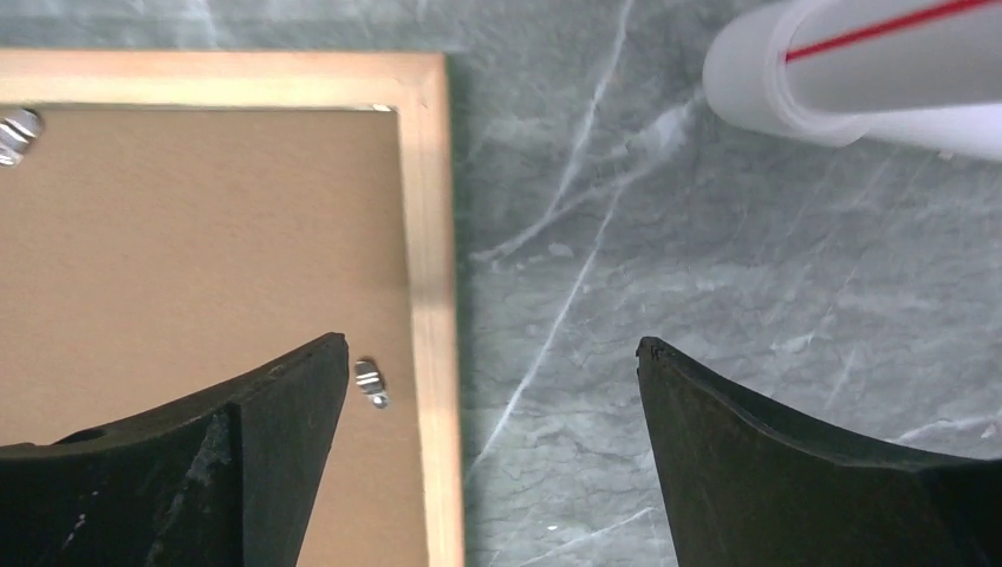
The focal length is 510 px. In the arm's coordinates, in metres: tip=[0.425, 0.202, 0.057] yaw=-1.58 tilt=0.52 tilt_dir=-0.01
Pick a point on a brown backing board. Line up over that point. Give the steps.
Brown backing board: at (218, 233)
Where the gripper would land: (496, 285)
Offset right in the picture ~ -0.100 m
Offset up in the picture ~ 0.022 m
Picture right, in the arm's axes = (cos(yaw), sin(yaw)) = (cos(-1.58), sin(-1.58)) = (-0.009, -1.000)
Picture up, in the arm's axes = (-sin(yaw), cos(yaw)) = (1.000, -0.009)
Move = offset right * picture right + offset up * picture up = -0.100 * (-0.009, -1.000) + 0.022 * (1.000, -0.009) = (0.023, 0.100) m
Target = tip + move = (0.425, 0.202) + (0.023, 0.100) = (0.448, 0.302) m
Length of the move = sqrt(0.023**2 + 0.100**2) = 0.103 m
Lined up already (within 0.02 m)? 0.103 >= 0.02, so no
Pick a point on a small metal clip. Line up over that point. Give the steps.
Small metal clip: at (370, 383)
Where the gripper would land: (496, 285)
Offset right in the picture ~ -0.050 m
Offset up in the picture ~ -0.037 m
Picture right, in the arm's axes = (cos(yaw), sin(yaw)) = (cos(-1.58), sin(-1.58)) = (-0.009, -1.000)
Picture up, in the arm's axes = (-sin(yaw), cos(yaw)) = (1.000, -0.009)
Move = offset right * picture right + offset up * picture up = -0.050 * (-0.009, -1.000) + (-0.037) * (1.000, -0.009) = (-0.037, 0.050) m
Target = tip + move = (0.425, 0.202) + (-0.037, 0.050) = (0.388, 0.252) m
Length of the move = sqrt((-0.037)**2 + 0.050**2) = 0.062 m
Lined up already (within 0.02 m)? 0.062 >= 0.02, so no
